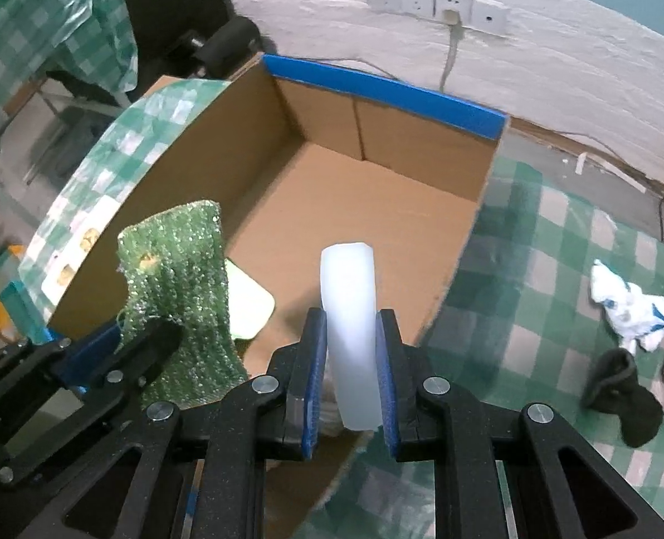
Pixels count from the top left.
* **the spot at pixel (398, 474) camera distance:** 22 centimeters
* **the white translucent foam strip at (349, 297) camera distance:** 12 centimeters
* **the crumpled white-and-blue rag at (626, 308) camera distance:** 19 centimeters
* **the spot at pixel (240, 194) camera distance:** 34 centimeters
* **the dark sock at (624, 392) camera distance:** 19 centimeters
* **the spot at pixel (89, 42) camera distance:** 42 centimeters
* **spatial distance the dark sock at (624, 392) to the white translucent foam strip at (349, 297):** 26 centimeters
